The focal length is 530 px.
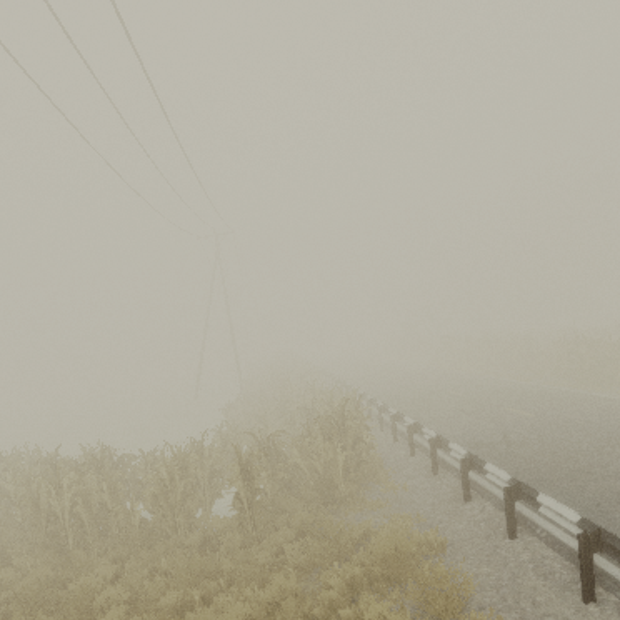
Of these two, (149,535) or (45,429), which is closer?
(149,535)

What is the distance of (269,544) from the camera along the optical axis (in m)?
8.78

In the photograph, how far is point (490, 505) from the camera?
31.7 ft

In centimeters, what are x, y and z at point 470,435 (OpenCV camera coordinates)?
(452, 362, 1481)

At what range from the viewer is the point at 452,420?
17.2m

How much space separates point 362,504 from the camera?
10.8 metres

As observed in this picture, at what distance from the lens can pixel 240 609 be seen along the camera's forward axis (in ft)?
20.6

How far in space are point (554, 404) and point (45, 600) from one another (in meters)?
16.0

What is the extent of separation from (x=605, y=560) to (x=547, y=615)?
1450 mm

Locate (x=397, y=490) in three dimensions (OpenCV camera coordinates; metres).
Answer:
(1.94, 4.04, 11.38)

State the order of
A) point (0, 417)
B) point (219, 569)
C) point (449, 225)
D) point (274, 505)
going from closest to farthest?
point (219, 569), point (274, 505), point (0, 417), point (449, 225)

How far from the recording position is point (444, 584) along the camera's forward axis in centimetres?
602

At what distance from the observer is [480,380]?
86.7ft

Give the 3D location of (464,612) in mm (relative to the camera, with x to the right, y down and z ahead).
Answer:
(1930, 3783, 6198)

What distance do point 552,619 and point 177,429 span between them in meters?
27.0

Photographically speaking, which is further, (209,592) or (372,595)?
(209,592)

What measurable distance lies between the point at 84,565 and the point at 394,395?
18269 millimetres

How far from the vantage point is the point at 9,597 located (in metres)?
8.14

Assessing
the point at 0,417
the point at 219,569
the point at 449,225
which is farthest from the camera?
the point at 449,225

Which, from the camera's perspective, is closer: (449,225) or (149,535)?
(149,535)
